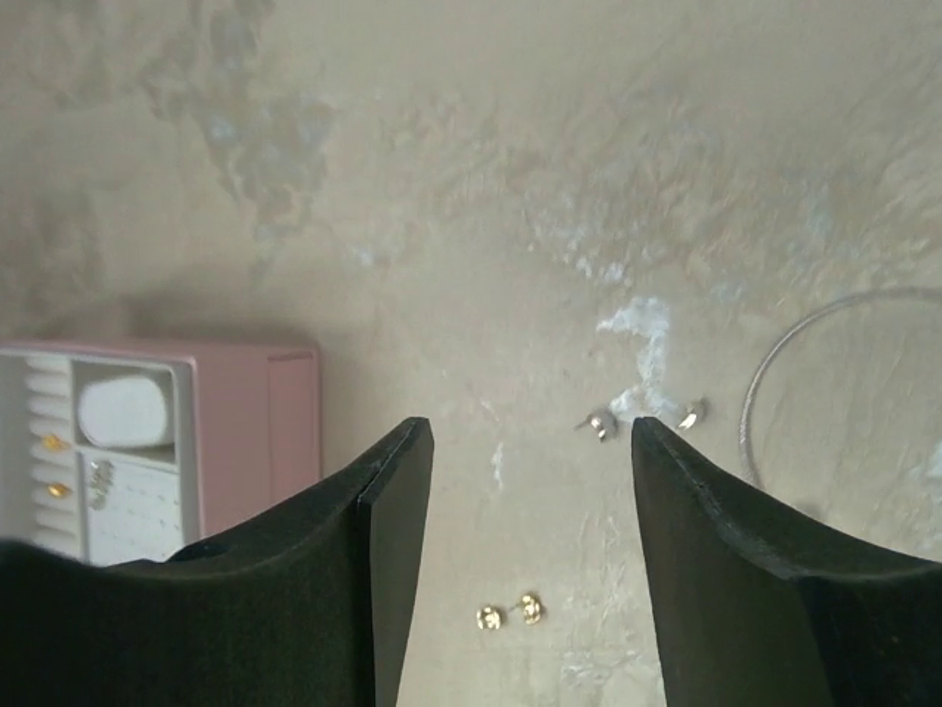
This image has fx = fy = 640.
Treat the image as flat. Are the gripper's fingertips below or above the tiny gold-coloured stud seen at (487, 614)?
above
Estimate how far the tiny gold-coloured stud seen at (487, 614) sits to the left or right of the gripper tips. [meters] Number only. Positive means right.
-0.024
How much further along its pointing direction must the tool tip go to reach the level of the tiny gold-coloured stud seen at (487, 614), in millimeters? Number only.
21
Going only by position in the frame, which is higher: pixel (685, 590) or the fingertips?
the fingertips
